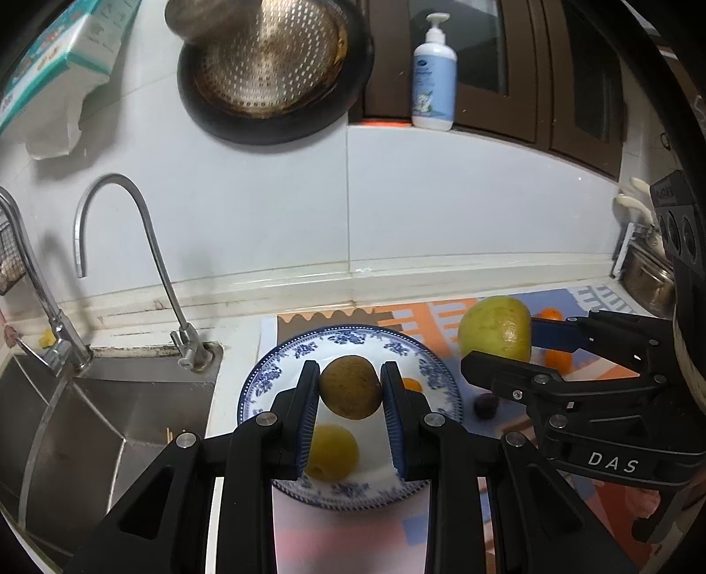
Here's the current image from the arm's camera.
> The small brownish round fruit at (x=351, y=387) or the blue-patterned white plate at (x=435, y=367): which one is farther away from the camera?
The blue-patterned white plate is deeper.
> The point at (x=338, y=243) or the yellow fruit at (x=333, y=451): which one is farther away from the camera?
The point at (x=338, y=243) is deeper.
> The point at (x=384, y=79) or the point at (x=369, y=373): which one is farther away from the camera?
The point at (x=384, y=79) is deeper.
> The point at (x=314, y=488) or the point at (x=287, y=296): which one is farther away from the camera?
The point at (x=287, y=296) is deeper.
